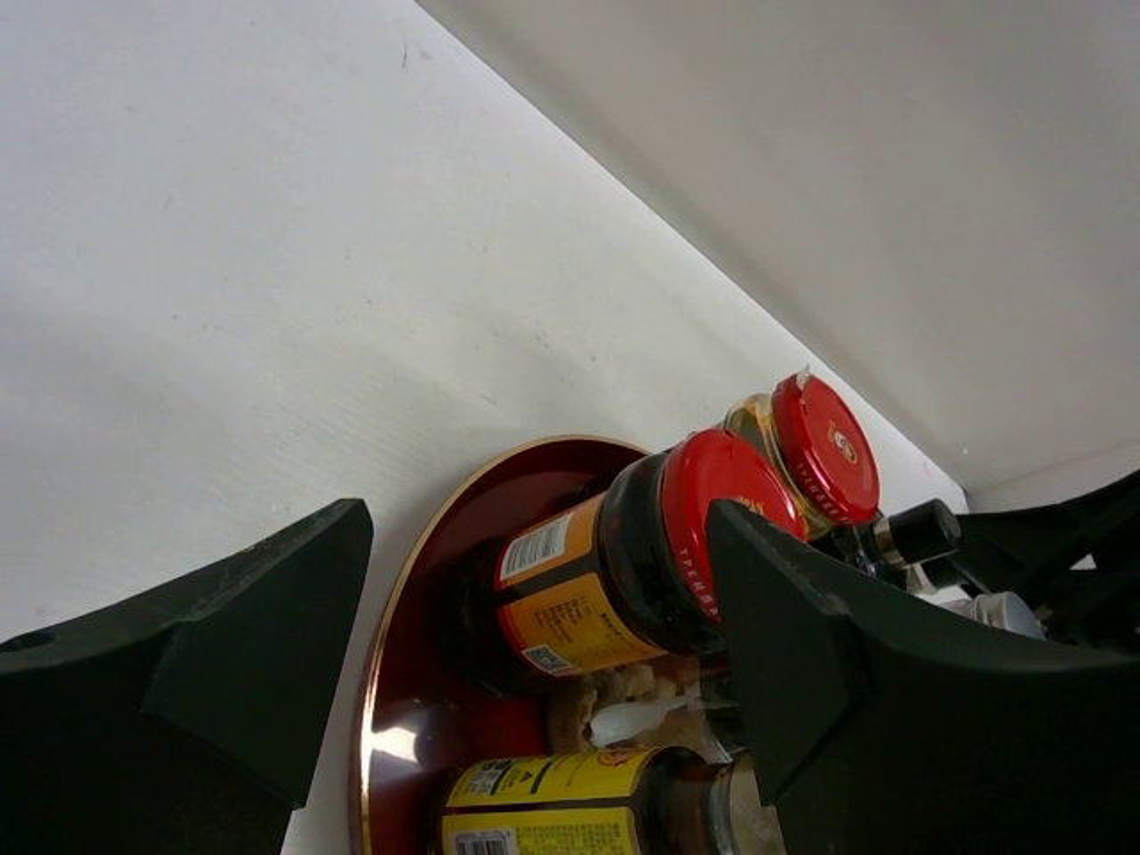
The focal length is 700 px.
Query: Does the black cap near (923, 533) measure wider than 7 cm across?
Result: No.
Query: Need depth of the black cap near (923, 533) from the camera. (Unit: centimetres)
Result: Approx. 30.9 cm.
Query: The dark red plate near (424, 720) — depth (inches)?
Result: Approx. 10.0 in.
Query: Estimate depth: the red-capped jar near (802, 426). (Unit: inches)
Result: Approx. 10.4 in.
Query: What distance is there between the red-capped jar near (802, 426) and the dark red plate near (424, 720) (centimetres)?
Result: Approx. 17.9 cm.
